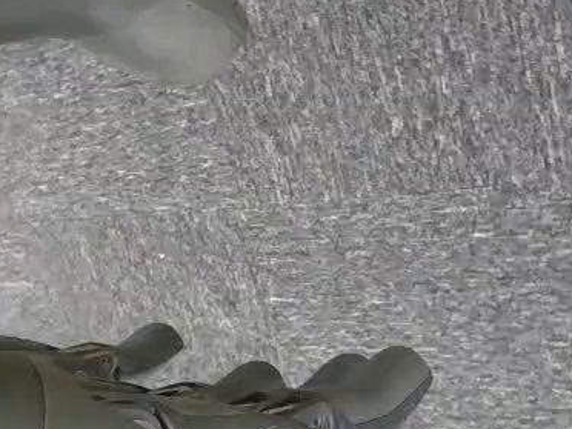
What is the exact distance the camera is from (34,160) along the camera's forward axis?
3.587 ft

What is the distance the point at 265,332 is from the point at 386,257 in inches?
9.60

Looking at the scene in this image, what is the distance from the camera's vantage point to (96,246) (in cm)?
108.7

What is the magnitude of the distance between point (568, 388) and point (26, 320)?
0.999 metres

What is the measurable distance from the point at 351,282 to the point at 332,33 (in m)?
0.299

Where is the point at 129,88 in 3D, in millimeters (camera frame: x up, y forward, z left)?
(174, 917, 217)

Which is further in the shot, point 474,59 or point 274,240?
point 274,240

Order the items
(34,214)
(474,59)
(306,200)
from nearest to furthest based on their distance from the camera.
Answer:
(474,59) < (306,200) < (34,214)

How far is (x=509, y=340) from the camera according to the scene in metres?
0.743

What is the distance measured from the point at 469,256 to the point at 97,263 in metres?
0.633

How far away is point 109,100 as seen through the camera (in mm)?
947

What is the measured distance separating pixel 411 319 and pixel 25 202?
0.718 meters

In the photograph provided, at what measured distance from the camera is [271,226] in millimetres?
867

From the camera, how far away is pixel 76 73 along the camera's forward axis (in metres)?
0.967

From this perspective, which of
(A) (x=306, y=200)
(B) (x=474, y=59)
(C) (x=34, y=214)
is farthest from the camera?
(C) (x=34, y=214)

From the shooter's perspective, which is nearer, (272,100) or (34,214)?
(272,100)

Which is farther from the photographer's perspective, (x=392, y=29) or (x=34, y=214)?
(x=34, y=214)

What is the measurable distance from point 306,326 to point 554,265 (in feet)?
1.104

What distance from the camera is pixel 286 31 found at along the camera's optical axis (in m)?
0.757

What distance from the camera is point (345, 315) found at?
2.805 feet

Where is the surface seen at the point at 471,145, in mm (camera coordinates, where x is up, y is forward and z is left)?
(69, 688, -186)

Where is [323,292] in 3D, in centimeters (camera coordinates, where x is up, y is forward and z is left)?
(-10.2, 86.0, -4.7)

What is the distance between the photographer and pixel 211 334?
100.8 centimetres
